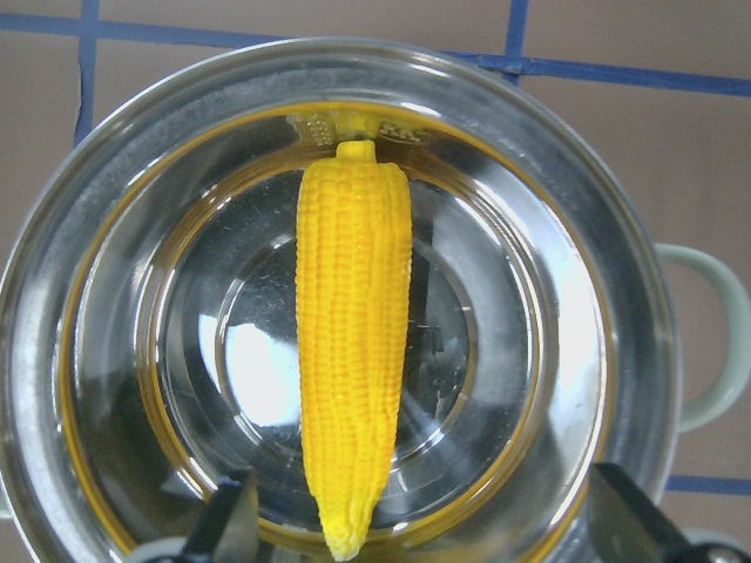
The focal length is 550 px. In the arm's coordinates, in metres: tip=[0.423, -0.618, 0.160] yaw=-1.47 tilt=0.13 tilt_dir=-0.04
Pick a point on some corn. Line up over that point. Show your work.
Corn: pixel (354, 353)
Where the gripper would land: (403, 418)
Error right in the picture ≈ -0.020 m
Error up in the picture ≈ 0.029 m
Picture right, in the arm's axes = (cos(yaw), sin(yaw)) = (cos(-1.47), sin(-1.47)) = (0.101, -0.995)
Picture up, in the arm's axes = (-sin(yaw), cos(yaw)) = (0.995, 0.101)
Move = error right × picture right + error up × picture up = -0.020 × (0.101, -0.995) + 0.029 × (0.995, 0.101) = (0.027, 0.023) m
Goal = tip + move = (0.423, -0.618) + (0.027, 0.023) = (0.450, -0.595) m
Distance to move = √(0.027² + 0.023²) = 0.035 m
Lined up before moving (within 0.02 m)? 0.035 ≥ 0.02, so no
